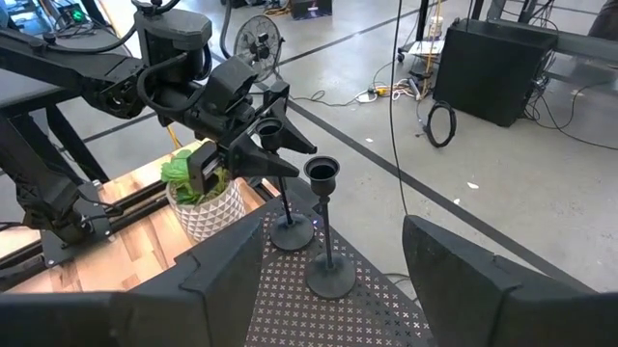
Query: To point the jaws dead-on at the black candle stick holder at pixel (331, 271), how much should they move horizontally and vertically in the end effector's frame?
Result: Right: 0.9 inches, then down: 8.4 inches
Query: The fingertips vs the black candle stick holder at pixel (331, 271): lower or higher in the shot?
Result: Higher
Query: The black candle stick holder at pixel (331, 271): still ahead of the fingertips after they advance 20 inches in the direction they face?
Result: No
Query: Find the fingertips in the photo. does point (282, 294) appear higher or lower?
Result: Lower
